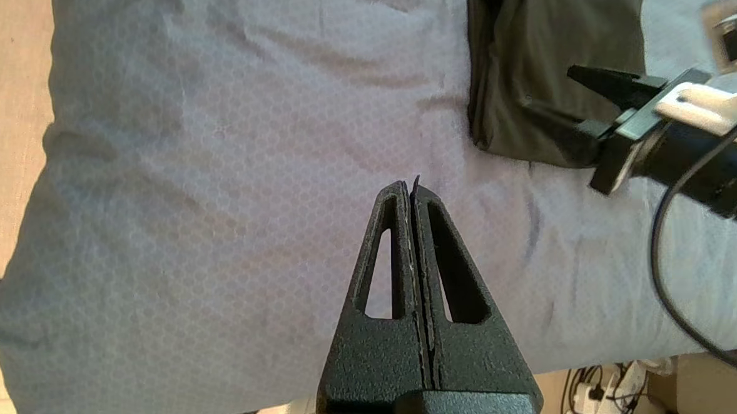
[request] Give the depth of the spot at pixel (224,123) relative to the camera. (Unit: millimetres) A rough figure will do.
[reply] Approx. 253 mm.
[request] Checking: how far is the spot at pixel (266,234) from my camera right now? (Unit: millimetres) A rough figure will do.
[reply] Approx. 266 mm.
[request] Depth reading at the spot at pixel (659,389)? (Unit: millimetres) A rough figure will do.
[reply] Approx. 1329 mm.
[request] How far off is the garment near (533,54) from whoever took this picture? (Unit: millimetres) A rough figure will do.
[reply] Approx. 371 mm.
